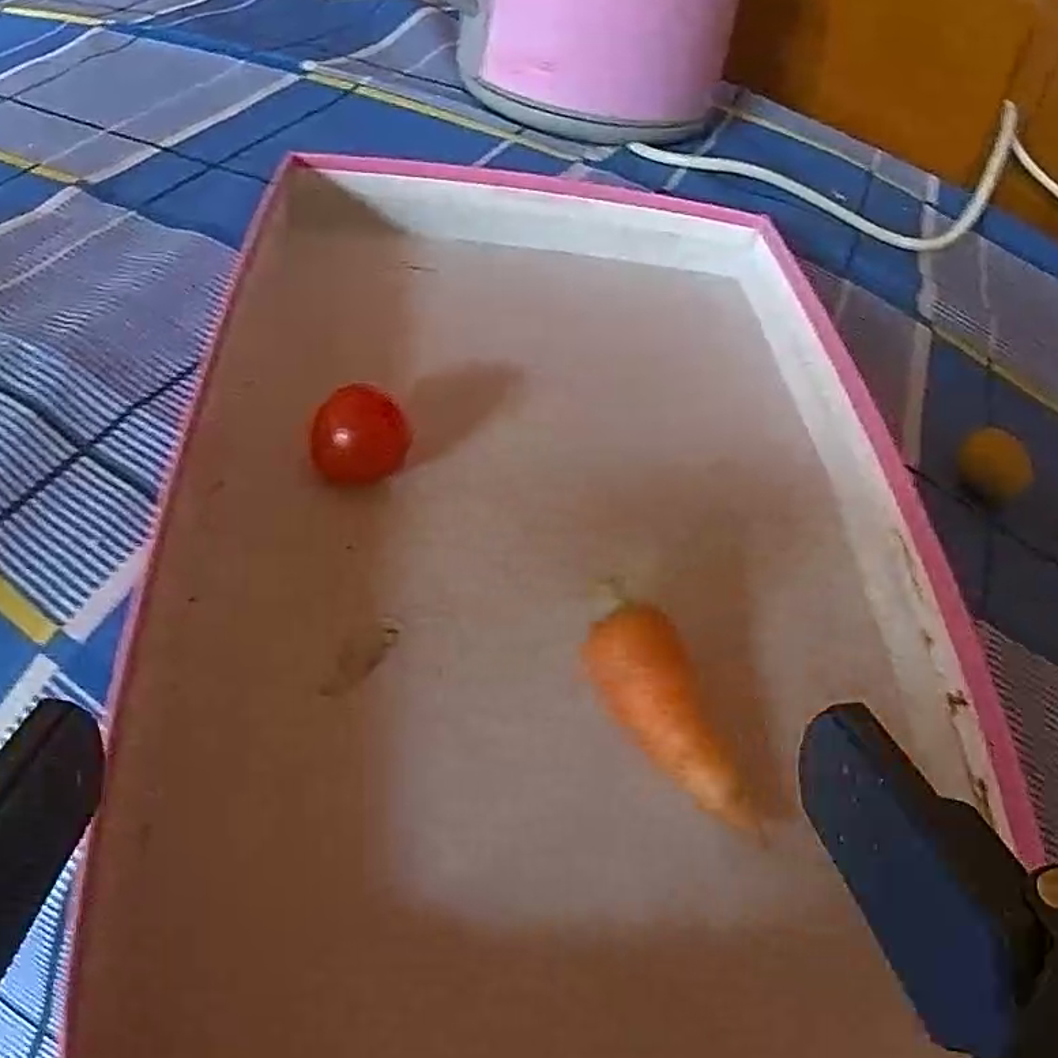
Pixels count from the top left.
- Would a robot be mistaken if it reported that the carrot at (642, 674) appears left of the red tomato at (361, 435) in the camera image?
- yes
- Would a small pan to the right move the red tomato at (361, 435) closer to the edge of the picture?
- yes
